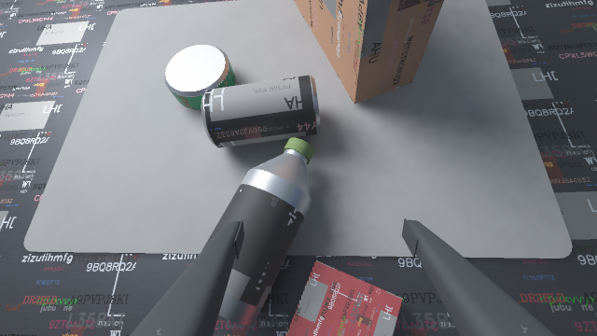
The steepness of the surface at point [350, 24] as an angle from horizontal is 90°.
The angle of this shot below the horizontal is 65°.
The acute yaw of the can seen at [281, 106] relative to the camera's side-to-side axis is 6°.
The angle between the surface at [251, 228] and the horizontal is 9°.
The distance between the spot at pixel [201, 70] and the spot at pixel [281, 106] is 13.8 centimetres.
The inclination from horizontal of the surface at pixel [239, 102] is 12°.
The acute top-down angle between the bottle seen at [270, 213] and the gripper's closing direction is 64°.
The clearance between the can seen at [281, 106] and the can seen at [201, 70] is 1.3 centimetres.
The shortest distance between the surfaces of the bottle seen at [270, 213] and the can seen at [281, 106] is 1.0 centimetres.
